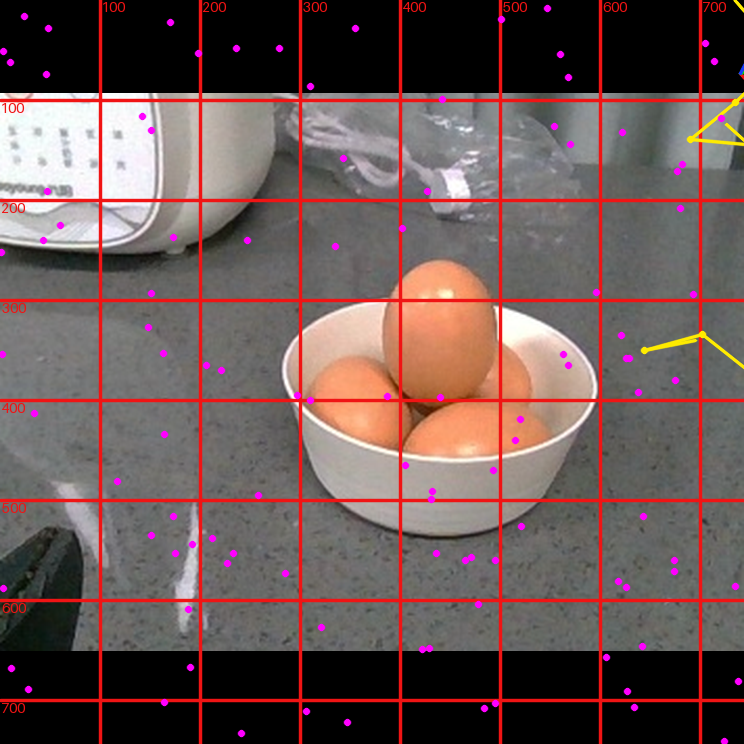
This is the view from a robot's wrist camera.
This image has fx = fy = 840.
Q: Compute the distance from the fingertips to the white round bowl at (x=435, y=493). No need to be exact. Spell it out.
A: Eighteen centimetres.
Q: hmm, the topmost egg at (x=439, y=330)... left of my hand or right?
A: Right.
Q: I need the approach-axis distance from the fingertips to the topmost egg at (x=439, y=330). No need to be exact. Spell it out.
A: Nineteen centimetres.
